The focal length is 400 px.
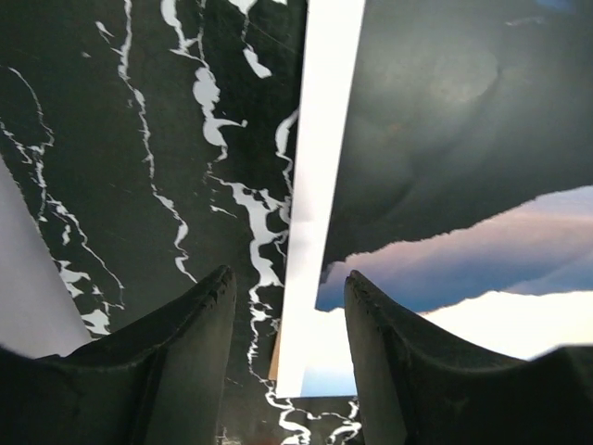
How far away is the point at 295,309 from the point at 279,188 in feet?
0.253

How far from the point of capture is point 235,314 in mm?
214

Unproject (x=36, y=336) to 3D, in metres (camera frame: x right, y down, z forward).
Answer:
(-0.126, 0.056, 0.192)

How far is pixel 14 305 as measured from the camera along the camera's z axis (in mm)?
174

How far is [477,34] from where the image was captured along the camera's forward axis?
0.427ft

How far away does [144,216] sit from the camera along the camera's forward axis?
16.9 cm

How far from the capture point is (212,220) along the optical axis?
173 mm

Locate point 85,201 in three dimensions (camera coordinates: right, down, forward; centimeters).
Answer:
(-8.6, -0.8, 16.3)

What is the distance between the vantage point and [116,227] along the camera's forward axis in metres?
0.172

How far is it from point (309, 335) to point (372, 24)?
0.162 m

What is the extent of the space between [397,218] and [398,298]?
55mm

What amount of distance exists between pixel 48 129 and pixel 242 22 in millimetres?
80

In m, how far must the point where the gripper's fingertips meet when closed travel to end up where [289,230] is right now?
0.033

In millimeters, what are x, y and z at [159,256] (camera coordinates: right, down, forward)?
(-63, 16, 185)

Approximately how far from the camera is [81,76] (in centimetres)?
13.2

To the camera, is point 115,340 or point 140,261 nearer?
point 115,340

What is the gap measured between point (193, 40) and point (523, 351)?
10.11 inches

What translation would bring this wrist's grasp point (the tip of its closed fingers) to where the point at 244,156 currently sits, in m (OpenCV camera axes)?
(-0.017, -0.045, 0.005)

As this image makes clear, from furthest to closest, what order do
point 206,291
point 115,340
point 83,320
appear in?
point 83,320 → point 206,291 → point 115,340

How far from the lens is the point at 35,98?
0.136 m

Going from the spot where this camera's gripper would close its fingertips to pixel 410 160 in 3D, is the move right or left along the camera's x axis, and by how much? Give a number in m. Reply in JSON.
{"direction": "right", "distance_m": 0.048}

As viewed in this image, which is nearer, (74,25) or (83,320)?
(74,25)

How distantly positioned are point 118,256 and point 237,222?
0.059m

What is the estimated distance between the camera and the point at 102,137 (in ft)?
0.480

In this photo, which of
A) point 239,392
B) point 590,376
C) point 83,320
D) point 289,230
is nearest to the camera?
point 590,376

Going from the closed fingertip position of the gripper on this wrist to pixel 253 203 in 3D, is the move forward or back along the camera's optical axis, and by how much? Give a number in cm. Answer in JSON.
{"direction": "forward", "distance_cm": 1.9}

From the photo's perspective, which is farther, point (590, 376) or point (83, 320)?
point (83, 320)
